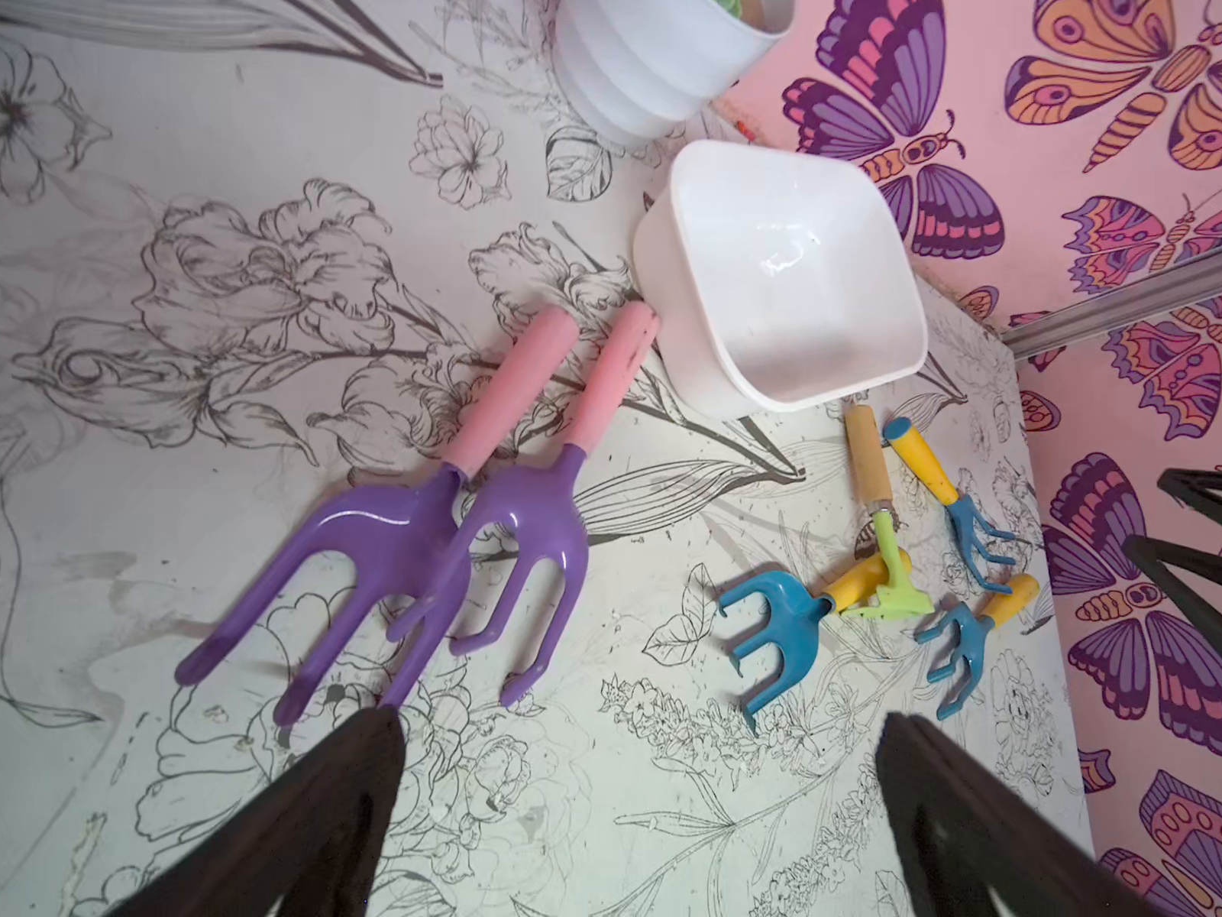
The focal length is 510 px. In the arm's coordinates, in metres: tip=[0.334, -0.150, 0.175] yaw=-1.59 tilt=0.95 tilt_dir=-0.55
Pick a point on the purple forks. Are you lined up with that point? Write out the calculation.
Purple forks: at (434, 543)
Where the gripper would land if it went straight down: (424, 677)
Gap right in the image: about -0.005 m
Gap up in the image: about 0.053 m
Image right, in the arm's axes = (cos(yaw), sin(yaw)) = (cos(-1.59), sin(-1.59)) = (-0.019, -1.000)
Image up, in the arm's axes = (-sin(yaw), cos(yaw)) = (1.000, -0.019)
Move = gap right * image right + gap up * image up = -0.005 * (-0.019, -1.000) + 0.053 * (1.000, -0.019) = (0.053, 0.004) m
Target = tip + move = (0.334, -0.150) + (0.053, 0.004) = (0.387, -0.146) m
Distance to move = sqrt(0.053^2 + 0.004^2) = 0.053 m
Lined up (within 0.02 m)? 0.053 >= 0.02, so no
